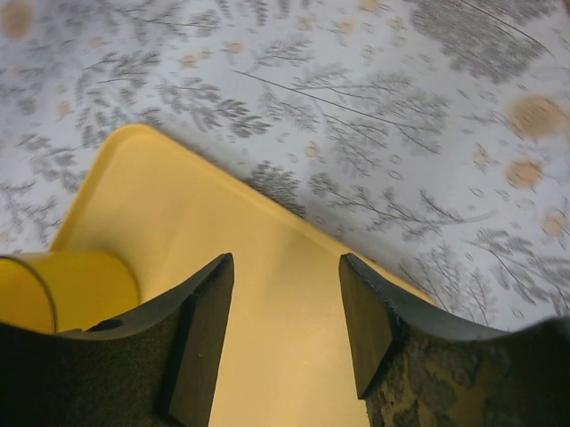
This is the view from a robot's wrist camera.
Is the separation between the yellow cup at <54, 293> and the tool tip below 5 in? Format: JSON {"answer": false}
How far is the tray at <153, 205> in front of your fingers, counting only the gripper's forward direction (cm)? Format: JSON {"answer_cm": 11.1}
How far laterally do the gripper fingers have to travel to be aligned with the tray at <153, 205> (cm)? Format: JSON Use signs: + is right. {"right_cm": -11.1}
